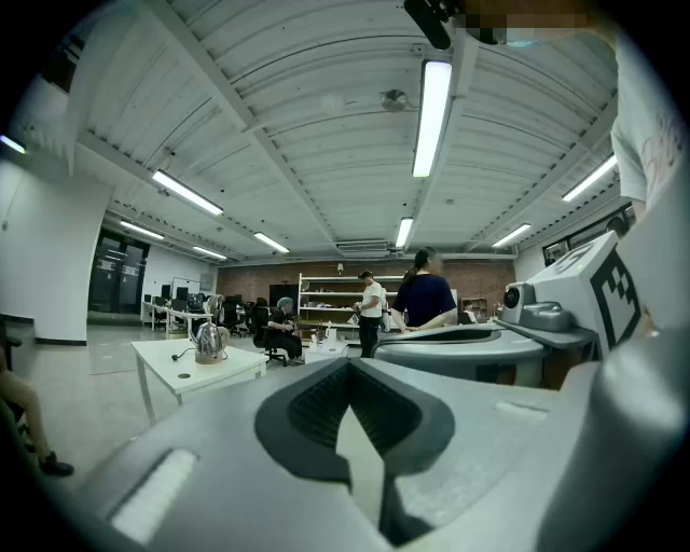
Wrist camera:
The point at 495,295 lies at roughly 13.0 ft from the camera.
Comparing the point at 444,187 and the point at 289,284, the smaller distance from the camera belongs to the point at 444,187.
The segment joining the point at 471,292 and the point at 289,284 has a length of 18.2 ft.
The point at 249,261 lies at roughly 17.3 ft from the camera.
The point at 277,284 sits 16.4 ft from the camera.
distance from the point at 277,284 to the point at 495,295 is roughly 22.5 ft
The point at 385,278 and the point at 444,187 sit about 9.0 ft from each other.
